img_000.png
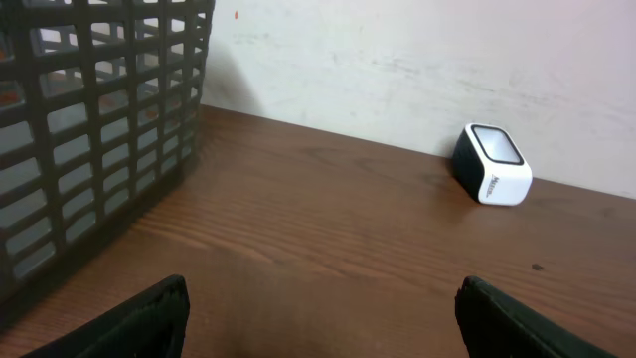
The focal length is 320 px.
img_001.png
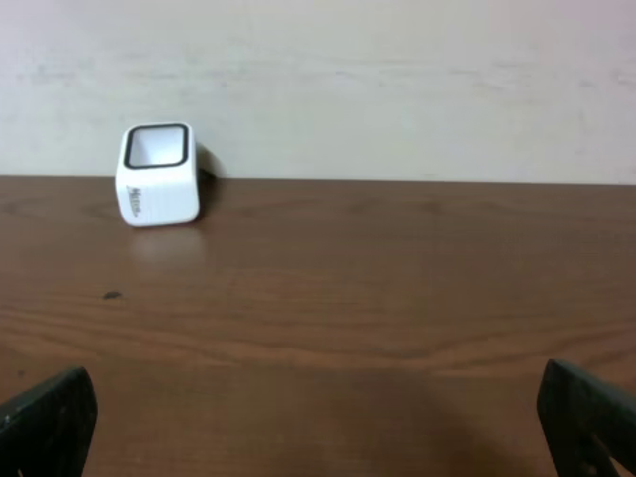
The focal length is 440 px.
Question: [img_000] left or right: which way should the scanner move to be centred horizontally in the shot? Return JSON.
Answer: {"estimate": "left"}

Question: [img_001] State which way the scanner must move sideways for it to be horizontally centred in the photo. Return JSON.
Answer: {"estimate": "right"}

